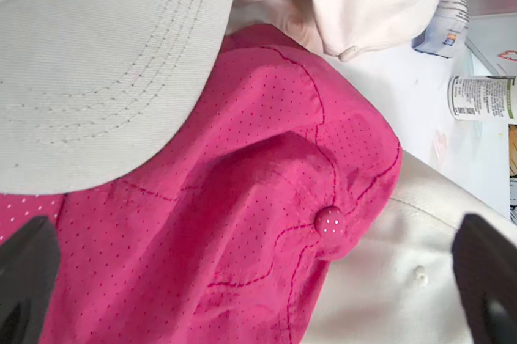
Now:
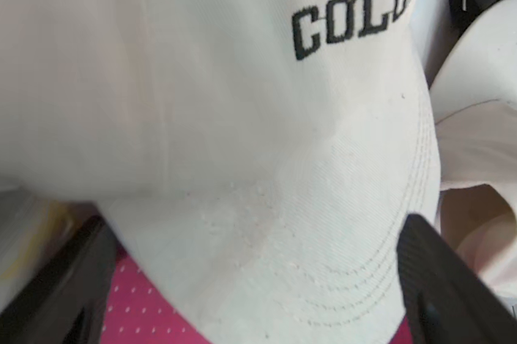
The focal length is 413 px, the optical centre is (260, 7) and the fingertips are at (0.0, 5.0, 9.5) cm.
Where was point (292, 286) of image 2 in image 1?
[24, 121]
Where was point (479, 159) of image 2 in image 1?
out of view
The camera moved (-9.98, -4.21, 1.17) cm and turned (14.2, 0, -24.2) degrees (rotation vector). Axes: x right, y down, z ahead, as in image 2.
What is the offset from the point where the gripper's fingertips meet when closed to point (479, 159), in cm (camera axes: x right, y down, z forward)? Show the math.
In image 1: out of view, so can't triangulate
Estimated depth: about 21.6 cm
Right of the camera: about 11.5 cm
Down from the camera: about 7.5 cm
From the fingertips = (right, down, depth) - fingertips = (11.5, 7.5, 21.6) - (0.0, 5.0, 9.5) = (11.5, 2.5, 12.1) cm
If I closed now, would that point be between the fingertips? no
